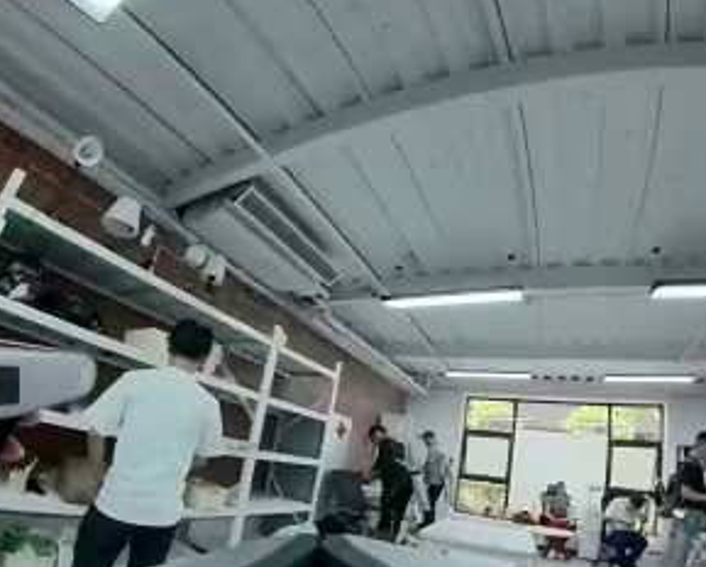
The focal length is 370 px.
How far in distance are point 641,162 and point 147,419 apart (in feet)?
9.264

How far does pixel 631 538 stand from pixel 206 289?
5.545 m

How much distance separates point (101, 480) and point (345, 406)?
3462mm

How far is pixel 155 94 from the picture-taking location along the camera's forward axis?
196.0 cm

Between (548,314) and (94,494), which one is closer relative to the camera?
(94,494)

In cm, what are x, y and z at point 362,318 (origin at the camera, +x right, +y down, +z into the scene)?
(12.3, 43.4, 460.1)

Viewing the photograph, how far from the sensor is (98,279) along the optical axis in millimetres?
1921

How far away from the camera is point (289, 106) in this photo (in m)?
2.015

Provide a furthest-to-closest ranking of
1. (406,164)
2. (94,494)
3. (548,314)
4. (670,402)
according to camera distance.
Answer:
1. (670,402)
2. (548,314)
3. (406,164)
4. (94,494)

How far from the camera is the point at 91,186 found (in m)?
2.162

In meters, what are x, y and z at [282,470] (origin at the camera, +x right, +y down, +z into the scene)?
(-0.658, 1.737, 3.128)

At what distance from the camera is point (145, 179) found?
268.1 cm

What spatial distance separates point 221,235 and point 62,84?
1.492 m

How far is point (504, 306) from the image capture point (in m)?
3.667

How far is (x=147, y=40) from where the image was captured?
146.2 cm

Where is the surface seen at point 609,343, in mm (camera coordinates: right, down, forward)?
(3053, 601, 3932)

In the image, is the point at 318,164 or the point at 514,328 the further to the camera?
the point at 514,328

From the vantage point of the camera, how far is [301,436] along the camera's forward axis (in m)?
3.221

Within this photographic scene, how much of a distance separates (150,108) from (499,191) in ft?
7.341

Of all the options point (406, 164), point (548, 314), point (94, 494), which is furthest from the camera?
point (548, 314)

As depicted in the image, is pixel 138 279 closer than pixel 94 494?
No

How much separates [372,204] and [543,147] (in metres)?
1.186

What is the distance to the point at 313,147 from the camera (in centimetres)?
201.3
